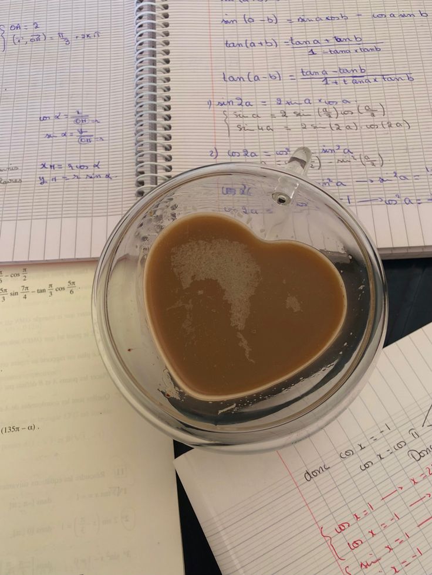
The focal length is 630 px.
the glass mug distance from viewpoint	231 mm
3D distance between the brown coffee liquid seen at [237, 305] and the glass mug seen at [268, 223]	37 mm
distance from camera to the glass mug handle seen at [293, 170]	220 mm
straight-line distance the spot at pixel [344, 228] to the glass mug handle seen at [293, 170]	27 mm
the brown coffee liquid depth	213 mm
